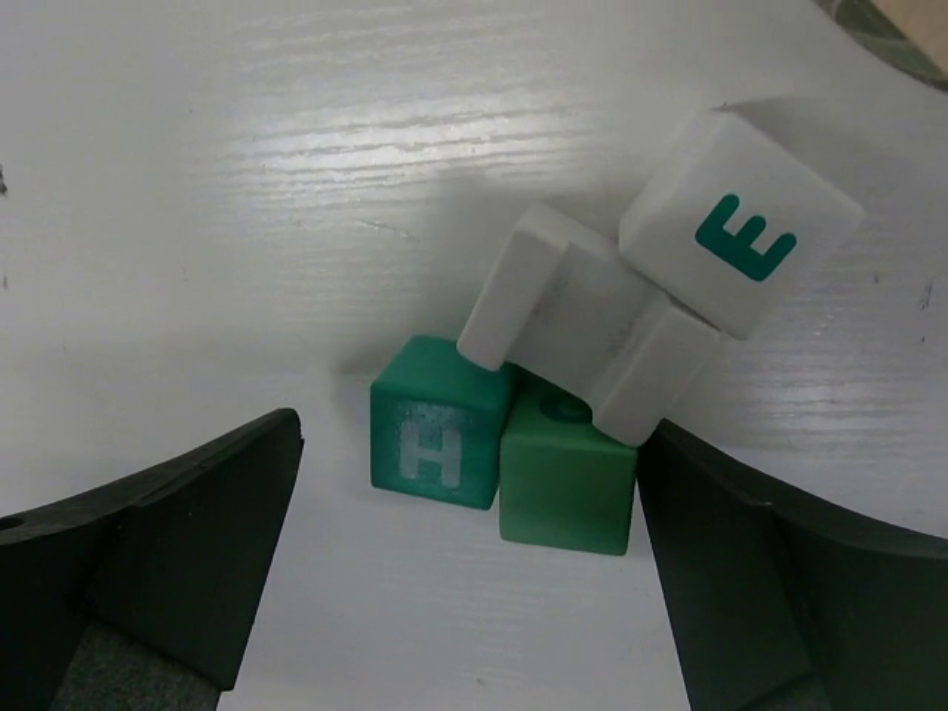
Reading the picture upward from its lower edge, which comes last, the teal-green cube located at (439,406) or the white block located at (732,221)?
The white block
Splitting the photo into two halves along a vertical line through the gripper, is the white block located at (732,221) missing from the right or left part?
Left
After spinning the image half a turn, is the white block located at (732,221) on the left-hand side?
Yes
